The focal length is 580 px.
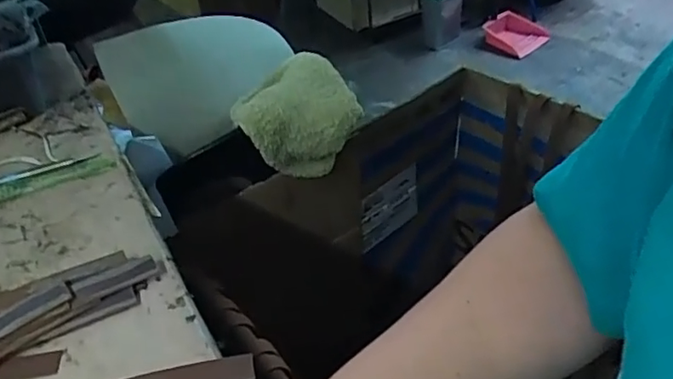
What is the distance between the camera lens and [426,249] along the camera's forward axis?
119.6 centimetres

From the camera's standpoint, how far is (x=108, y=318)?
41.6 cm

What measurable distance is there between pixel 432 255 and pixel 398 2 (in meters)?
1.448

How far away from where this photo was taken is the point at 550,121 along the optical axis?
908 millimetres

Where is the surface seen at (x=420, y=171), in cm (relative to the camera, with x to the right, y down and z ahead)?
(15.7, -3.3, 108.3)

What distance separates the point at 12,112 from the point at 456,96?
0.686m

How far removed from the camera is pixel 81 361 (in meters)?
0.392

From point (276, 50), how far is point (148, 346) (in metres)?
0.623

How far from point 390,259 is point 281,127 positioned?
548mm

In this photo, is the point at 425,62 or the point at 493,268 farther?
the point at 425,62

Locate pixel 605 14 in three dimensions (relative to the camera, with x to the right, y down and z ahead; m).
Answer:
(1.138, -0.739, 2.493)

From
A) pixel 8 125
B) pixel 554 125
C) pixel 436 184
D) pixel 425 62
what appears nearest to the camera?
pixel 8 125

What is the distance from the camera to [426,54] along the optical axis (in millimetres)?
2305

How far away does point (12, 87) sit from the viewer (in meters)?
0.617

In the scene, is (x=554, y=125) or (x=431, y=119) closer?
(x=554, y=125)

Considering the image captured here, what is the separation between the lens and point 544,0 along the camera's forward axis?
2476 millimetres

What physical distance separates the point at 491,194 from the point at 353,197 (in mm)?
330

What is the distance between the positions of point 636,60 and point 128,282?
2.230m

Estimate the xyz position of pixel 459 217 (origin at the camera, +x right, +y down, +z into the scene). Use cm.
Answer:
(24.7, 5.6, 116.9)

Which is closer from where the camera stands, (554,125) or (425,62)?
(554,125)

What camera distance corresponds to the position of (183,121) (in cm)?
84.1

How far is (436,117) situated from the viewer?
39.82 inches

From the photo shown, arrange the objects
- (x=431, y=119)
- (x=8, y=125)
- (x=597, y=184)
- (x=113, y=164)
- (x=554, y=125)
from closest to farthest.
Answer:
(x=597, y=184) < (x=113, y=164) < (x=8, y=125) < (x=554, y=125) < (x=431, y=119)
